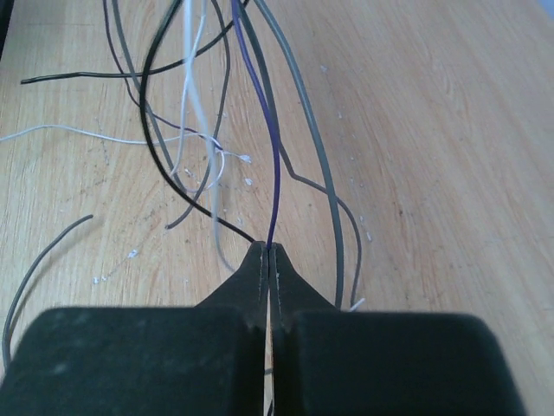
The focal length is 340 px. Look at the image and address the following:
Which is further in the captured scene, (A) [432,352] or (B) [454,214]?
(B) [454,214]

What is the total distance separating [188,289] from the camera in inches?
9.47

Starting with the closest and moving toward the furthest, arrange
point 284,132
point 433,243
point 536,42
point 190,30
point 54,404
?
1. point 54,404
2. point 433,243
3. point 284,132
4. point 190,30
5. point 536,42

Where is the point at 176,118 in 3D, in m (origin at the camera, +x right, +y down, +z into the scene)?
(-0.094, -0.084, 0.310)

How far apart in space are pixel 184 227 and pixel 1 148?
162 mm

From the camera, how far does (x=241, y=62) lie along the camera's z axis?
35.8 centimetres

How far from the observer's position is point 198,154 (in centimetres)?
29.5

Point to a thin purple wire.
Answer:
[274, 147]

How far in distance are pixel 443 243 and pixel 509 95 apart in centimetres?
24.1

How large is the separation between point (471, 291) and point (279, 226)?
6.53 inches

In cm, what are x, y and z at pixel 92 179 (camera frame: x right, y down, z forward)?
(-14.8, -2.4, 26.8)

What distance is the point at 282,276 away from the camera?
0.330ft

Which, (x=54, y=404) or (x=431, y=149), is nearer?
(x=54, y=404)

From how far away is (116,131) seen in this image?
293mm

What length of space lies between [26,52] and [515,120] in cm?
51.6

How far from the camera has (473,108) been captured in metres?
0.383

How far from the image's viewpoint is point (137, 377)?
0.030m

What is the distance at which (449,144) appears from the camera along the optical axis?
35.0 centimetres
